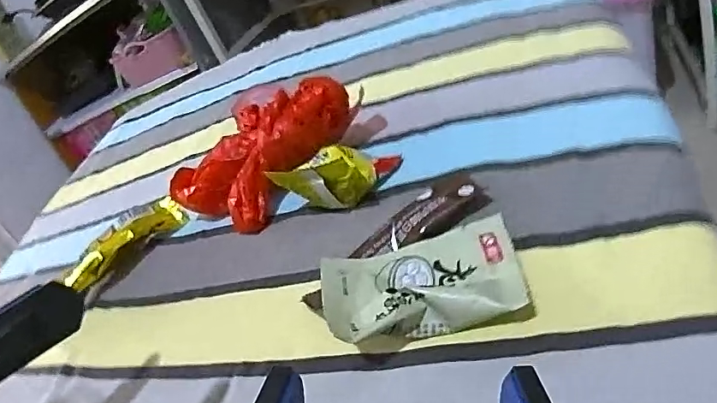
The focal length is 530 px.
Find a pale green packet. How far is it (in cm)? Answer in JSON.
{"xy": [460, 279], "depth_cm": 20.6}
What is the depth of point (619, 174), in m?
0.218
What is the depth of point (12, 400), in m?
0.263
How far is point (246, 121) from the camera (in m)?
0.291
